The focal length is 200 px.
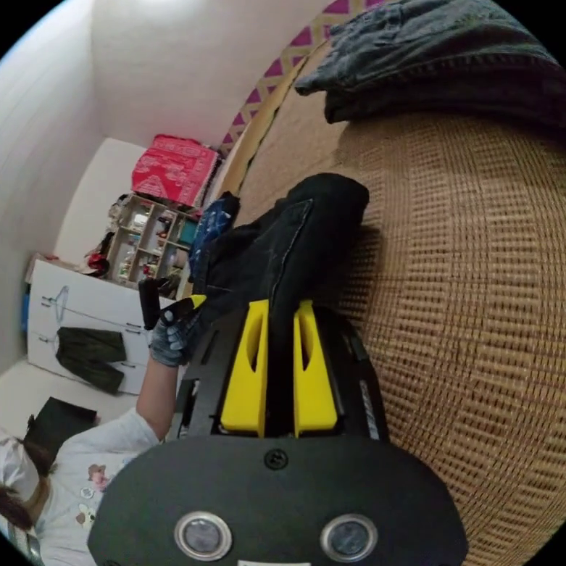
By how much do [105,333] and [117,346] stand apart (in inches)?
8.89

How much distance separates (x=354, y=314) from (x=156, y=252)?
118.95 inches

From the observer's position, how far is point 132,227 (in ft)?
7.842

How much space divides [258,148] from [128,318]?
7.885ft

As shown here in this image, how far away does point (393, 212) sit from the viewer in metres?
0.175

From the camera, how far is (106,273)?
2137 mm

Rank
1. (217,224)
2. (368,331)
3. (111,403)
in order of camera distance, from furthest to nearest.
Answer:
(111,403) → (217,224) → (368,331)

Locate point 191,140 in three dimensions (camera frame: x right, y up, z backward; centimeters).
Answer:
(-124.3, 199.4, -229.9)

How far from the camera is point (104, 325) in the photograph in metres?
1.917

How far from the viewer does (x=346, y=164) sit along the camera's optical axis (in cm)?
25.9

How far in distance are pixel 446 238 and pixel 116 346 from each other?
2.944m

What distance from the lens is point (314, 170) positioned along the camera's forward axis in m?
0.328

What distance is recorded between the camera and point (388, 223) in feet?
0.580

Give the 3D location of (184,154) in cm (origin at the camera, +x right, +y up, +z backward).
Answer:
(-131.4, 176.4, -229.3)

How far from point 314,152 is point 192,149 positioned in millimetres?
2826

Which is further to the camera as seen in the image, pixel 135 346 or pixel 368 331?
pixel 135 346

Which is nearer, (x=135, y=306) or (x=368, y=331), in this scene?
(x=368, y=331)

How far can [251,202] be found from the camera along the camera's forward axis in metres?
0.608

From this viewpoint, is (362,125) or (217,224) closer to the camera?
(362,125)

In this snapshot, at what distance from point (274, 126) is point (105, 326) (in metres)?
2.718

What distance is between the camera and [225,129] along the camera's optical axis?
2074 millimetres

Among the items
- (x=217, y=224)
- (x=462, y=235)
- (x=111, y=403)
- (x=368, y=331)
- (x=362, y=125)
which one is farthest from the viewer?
(x=111, y=403)

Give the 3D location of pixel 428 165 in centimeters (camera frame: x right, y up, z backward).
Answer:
(13.8, 11.5, -15.0)
